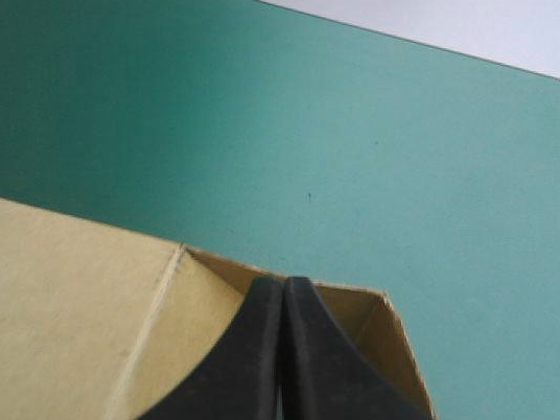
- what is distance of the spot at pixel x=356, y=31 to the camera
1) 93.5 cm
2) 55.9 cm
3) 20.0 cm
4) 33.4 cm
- 2
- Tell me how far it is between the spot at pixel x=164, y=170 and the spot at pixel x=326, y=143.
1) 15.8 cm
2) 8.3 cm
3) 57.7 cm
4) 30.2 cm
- 1
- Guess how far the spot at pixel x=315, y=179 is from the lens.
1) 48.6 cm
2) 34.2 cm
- 1
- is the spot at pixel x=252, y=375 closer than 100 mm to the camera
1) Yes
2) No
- 1
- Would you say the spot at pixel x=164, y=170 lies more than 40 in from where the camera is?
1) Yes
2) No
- 2
